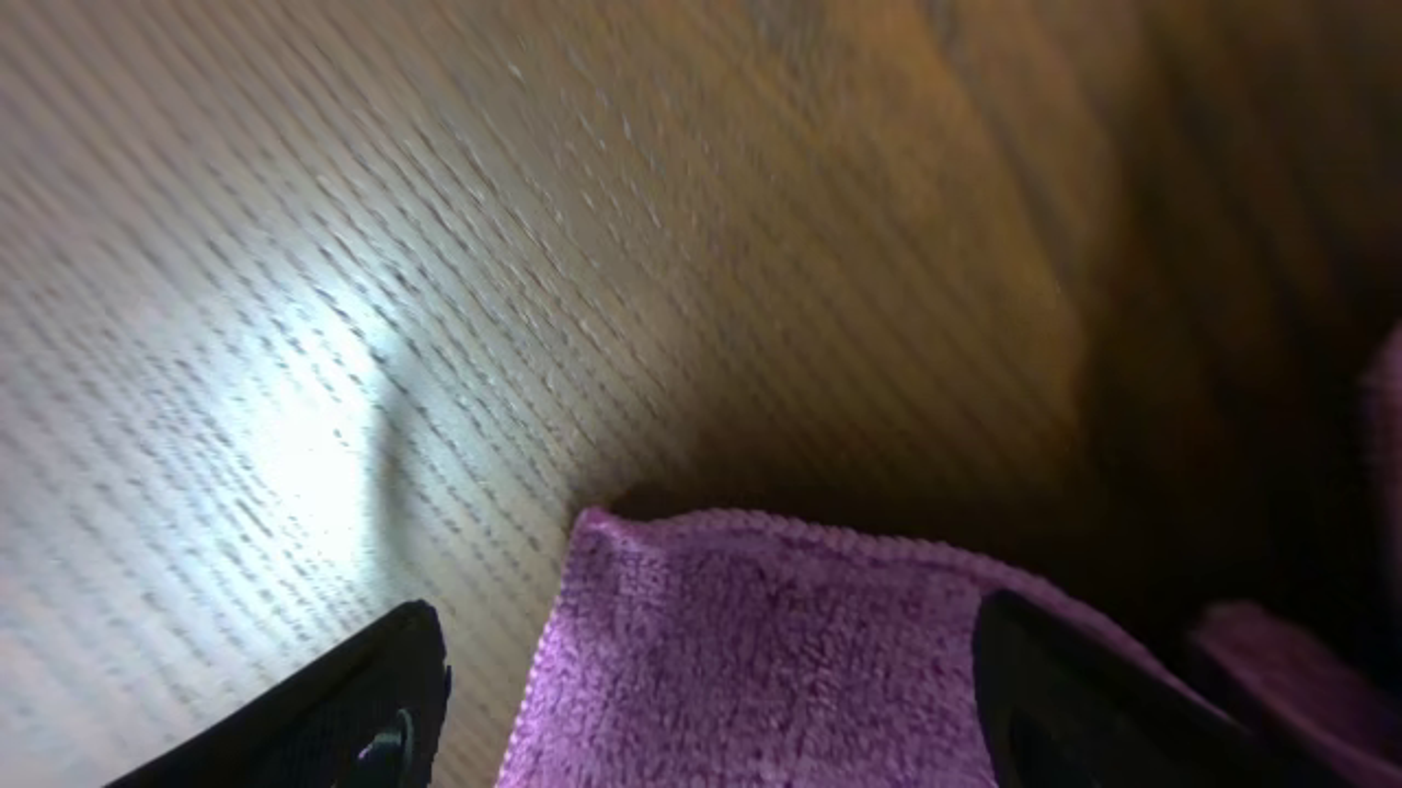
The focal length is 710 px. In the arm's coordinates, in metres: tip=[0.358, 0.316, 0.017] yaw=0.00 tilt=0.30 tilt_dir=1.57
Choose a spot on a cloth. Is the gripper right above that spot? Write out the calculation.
Cloth: at (756, 657)
Going straight down, the gripper lands at: (693, 591)
Offset right in the image ≈ 0.010 m
Offset up in the image ≈ -0.010 m
Image right, in the arm's axes = (cos(yaw), sin(yaw)) = (cos(0.00), sin(0.00)) = (1.000, 0.000)
Image up, in the arm's axes = (-sin(yaw), cos(yaw)) = (0.000, 1.000)
Move = offset right × image right + offset up × image up = 0.010 × (1.000, 0.000) + (-0.010) × (0.000, 1.000) = (0.010, -0.010) m
Goal = tip + move = (0.358, 0.316) + (0.010, -0.010) = (0.368, 0.306) m
Length of the move = √(0.010² + (-0.010)²) = 0.014 m
Lined up (within 0.02 m)? 0.014 < 0.02, so yes
